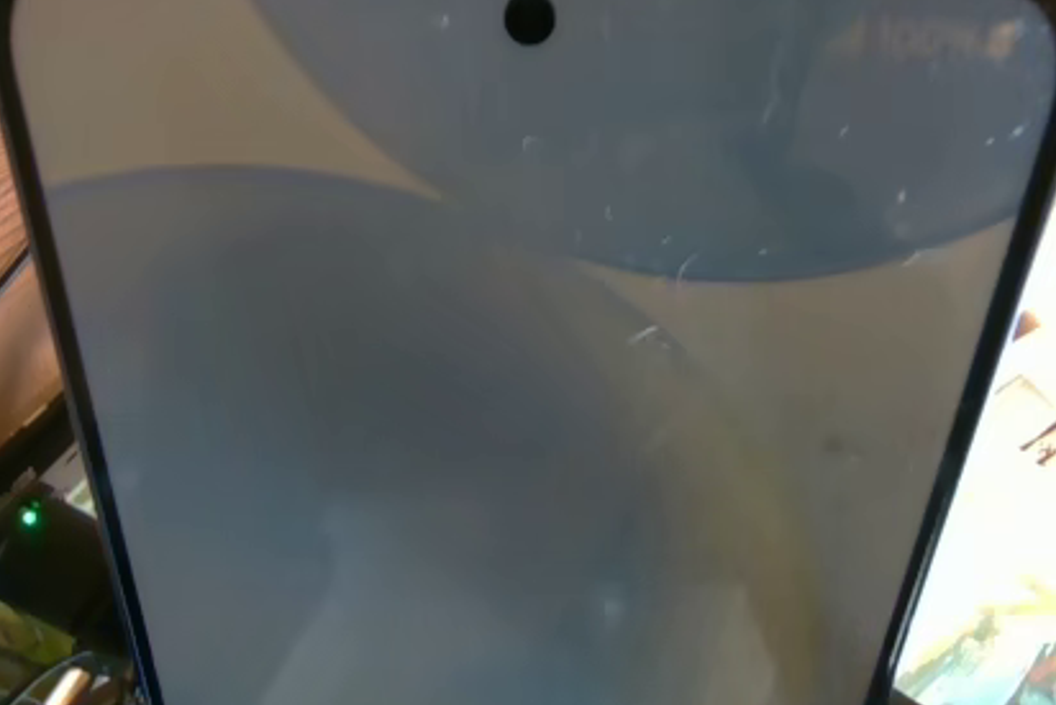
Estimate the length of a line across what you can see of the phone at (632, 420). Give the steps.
Actual span ≈ 7.5 cm
Endpoints: (80, 420), (977, 420)
Apparent span = 977 - 80 = 897 px
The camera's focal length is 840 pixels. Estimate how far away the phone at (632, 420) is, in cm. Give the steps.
Depth = focal length × actual span / apparent span = 840 × 7.5 / 897 = 7.0 cm
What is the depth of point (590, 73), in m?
0.058
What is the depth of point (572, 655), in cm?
8.0
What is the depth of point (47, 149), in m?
0.061
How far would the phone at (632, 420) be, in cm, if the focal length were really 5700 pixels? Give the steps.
Depth = focal length × actual span / apparent span = 5700 × 7.5 / 897 = 47.7 cm
